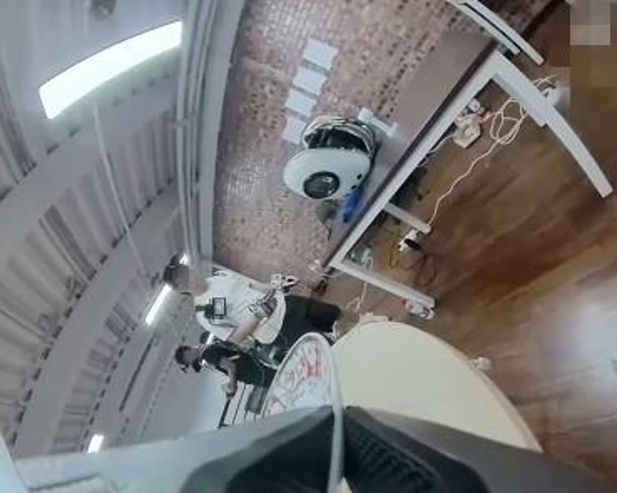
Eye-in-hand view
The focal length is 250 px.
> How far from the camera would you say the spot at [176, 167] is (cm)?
Approximately 354.7 cm
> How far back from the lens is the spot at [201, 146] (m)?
Approximately 3.199 m
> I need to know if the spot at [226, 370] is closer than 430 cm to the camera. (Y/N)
Y
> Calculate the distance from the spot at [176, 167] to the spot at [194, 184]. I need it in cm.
Approximately 39.7 cm
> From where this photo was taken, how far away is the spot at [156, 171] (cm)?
Approximately 310.4 cm
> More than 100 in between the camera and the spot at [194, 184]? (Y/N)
Y
